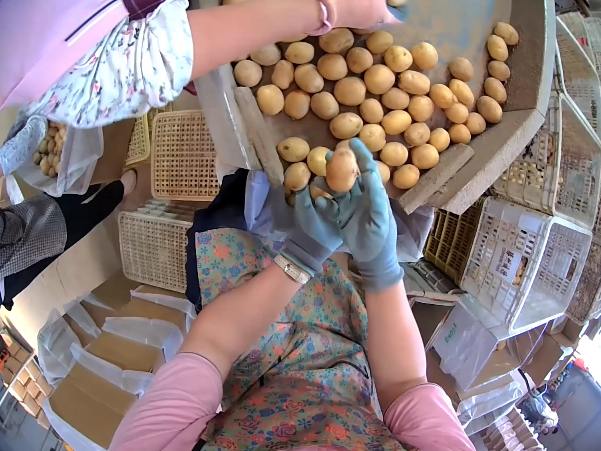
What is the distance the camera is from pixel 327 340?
0.51 meters

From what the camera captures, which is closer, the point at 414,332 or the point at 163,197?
the point at 414,332

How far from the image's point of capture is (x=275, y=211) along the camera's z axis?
66.9cm

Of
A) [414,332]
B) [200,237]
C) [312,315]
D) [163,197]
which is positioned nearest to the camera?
[414,332]

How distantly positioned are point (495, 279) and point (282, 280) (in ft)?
2.14

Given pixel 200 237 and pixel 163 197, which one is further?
pixel 163 197

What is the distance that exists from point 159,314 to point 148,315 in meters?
0.04

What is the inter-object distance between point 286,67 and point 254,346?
47.3 centimetres

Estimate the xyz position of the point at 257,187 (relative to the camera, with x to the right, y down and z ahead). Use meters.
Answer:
(-0.093, -0.082, 0.526)

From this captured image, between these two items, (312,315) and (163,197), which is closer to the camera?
(312,315)

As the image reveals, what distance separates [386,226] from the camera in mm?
289

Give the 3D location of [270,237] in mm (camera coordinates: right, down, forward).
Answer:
(-68, 28, 549)

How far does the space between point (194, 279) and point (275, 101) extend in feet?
1.06

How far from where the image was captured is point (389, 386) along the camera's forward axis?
32.0 centimetres

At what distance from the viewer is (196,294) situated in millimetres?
401

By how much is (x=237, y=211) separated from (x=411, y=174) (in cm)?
36.8

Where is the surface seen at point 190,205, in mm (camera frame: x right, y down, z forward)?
(-552, -102, 1156)

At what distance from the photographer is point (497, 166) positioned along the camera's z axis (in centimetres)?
28.9

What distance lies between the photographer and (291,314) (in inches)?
22.41

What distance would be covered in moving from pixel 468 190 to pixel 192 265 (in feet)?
1.55

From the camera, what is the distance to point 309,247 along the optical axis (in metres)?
0.39

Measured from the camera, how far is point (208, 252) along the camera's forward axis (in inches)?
15.27

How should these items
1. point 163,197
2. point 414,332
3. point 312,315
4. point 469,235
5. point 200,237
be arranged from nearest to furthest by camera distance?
1. point 414,332
2. point 200,237
3. point 312,315
4. point 469,235
5. point 163,197
